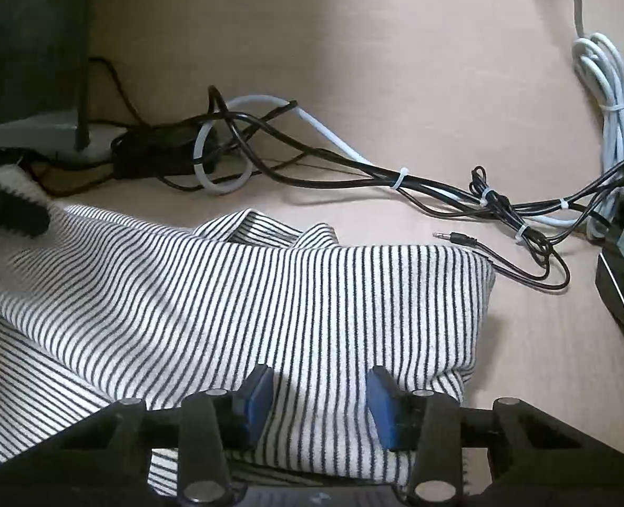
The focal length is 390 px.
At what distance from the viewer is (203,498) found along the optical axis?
0.054 meters

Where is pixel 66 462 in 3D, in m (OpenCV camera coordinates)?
(-0.045, 0.037, 0.057)

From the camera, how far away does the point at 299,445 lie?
0.111m

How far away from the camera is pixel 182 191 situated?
347mm

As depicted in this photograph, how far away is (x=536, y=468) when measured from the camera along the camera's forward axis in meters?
0.056

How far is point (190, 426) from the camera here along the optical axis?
0.076 m

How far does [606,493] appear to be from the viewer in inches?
1.79

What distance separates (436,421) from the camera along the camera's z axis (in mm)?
81

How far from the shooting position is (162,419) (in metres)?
0.081

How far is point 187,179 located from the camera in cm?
35.9
